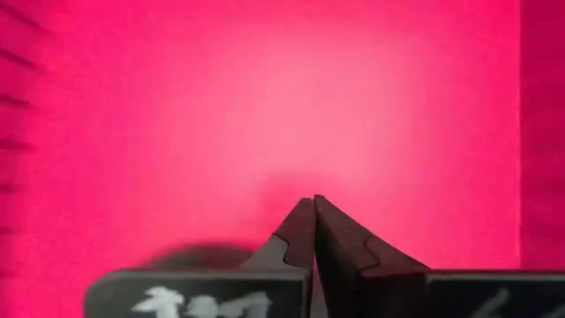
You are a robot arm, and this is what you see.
Query: Does point column 274, row 248 lie farther from the camera than point column 219, row 139? Write 1 for yes and 0 for no.
Result: 0
Query: Which is at a greater distance from the camera, point column 378, row 267 or point column 321, row 190?
Result: point column 321, row 190
Query: Does point column 219, row 214 lie beyond 0.12 metres of the camera? Write 1 for yes and 0 for no.
Result: 1
